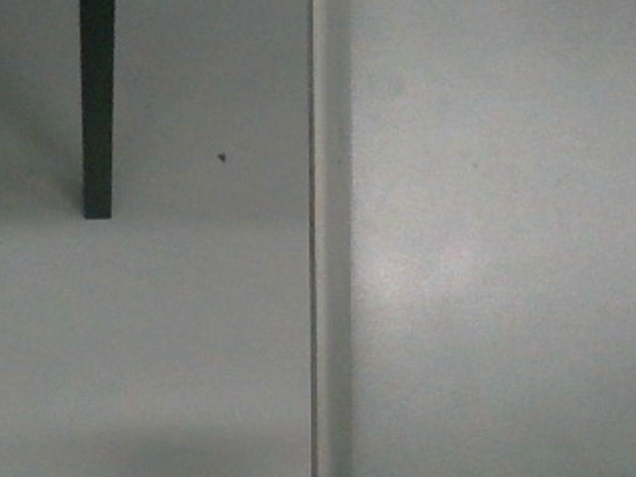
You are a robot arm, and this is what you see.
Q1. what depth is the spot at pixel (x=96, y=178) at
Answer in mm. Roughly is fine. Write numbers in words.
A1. eight hundred ninety-five millimetres

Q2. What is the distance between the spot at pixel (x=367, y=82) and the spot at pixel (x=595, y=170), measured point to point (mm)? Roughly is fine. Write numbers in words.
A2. thirty-five millimetres

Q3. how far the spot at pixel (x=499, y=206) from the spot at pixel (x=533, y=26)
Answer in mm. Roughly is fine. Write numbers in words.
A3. twenty-eight millimetres

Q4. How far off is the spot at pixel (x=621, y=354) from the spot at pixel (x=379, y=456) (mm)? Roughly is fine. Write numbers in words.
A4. thirty-six millimetres

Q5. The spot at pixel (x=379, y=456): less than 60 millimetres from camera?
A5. no

